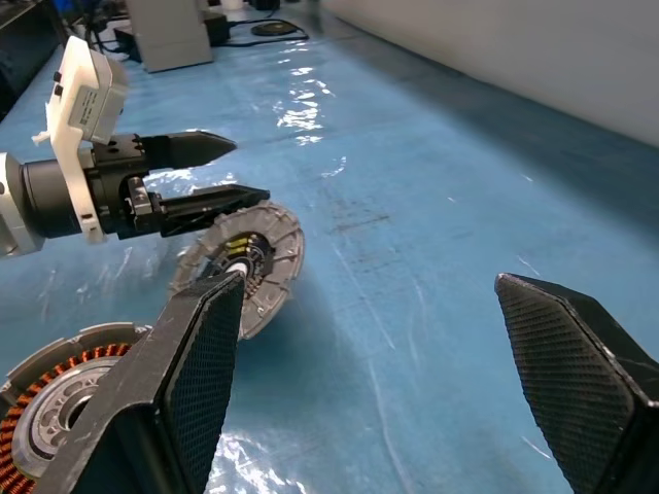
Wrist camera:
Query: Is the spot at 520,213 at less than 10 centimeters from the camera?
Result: Nope.
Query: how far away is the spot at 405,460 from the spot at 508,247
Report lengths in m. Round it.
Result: It comes to 0.17 meters.
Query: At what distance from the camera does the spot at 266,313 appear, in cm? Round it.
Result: The camera is 19 centimeters from the spot at 266,313.
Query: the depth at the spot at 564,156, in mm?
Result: It's 382 millimeters away.
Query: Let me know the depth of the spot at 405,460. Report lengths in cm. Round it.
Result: Approximately 18 centimeters.
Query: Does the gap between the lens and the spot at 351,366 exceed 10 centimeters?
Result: Yep.
